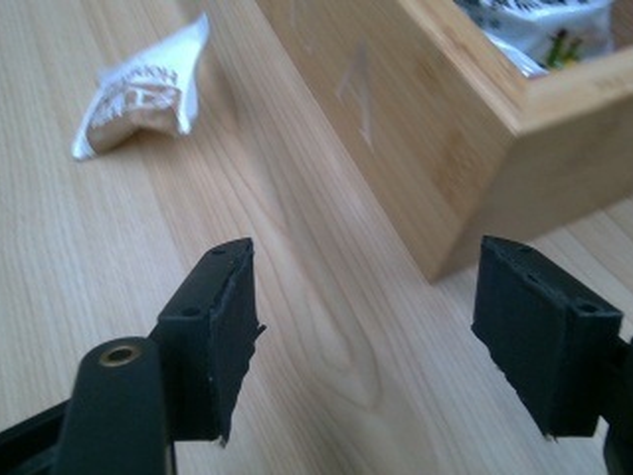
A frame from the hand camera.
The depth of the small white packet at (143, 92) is 16.2 cm.
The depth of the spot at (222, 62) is 20.2 cm.
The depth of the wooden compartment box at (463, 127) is 9.8 cm.
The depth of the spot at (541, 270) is 8.0 cm.
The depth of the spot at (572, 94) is 8.8 cm.
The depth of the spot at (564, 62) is 12.6 cm.
